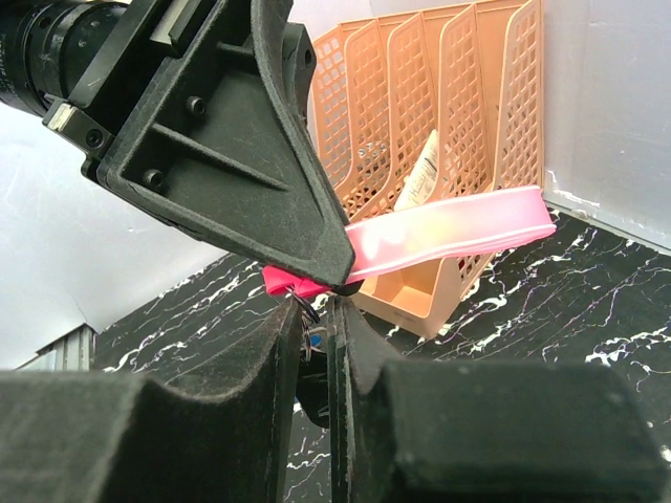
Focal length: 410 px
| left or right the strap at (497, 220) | Right. |
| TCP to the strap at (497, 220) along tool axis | 11 mm. |
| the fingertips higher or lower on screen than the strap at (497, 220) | Lower. |
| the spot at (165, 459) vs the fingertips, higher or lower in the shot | Lower. |
